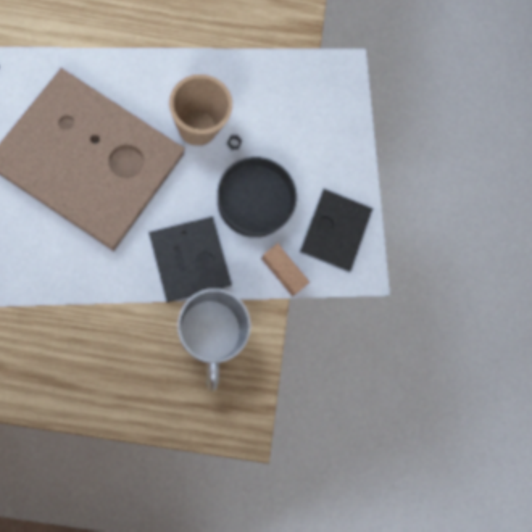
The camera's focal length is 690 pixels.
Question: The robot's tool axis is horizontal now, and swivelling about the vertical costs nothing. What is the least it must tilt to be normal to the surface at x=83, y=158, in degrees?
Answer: 90°

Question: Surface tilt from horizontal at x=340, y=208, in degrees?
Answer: 0°

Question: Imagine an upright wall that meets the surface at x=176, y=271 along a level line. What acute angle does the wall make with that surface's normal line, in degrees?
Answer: 7°

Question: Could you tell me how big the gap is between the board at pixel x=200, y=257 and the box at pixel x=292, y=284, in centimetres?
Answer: 4 cm

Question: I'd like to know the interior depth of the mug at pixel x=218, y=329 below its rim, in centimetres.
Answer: 6 cm

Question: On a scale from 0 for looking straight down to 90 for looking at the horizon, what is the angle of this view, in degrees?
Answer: 14°

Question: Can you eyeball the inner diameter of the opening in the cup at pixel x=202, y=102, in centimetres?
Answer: 6 cm

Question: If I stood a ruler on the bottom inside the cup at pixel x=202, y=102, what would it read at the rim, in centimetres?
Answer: 6 cm

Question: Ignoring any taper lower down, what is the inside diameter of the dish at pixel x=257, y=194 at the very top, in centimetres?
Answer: 9 cm

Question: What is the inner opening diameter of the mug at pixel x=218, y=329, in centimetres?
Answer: 7 cm

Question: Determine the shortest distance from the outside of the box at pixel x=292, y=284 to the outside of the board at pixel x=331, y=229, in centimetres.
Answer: 2 cm

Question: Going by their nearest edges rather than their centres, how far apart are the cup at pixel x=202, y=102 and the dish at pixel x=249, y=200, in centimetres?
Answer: 4 cm

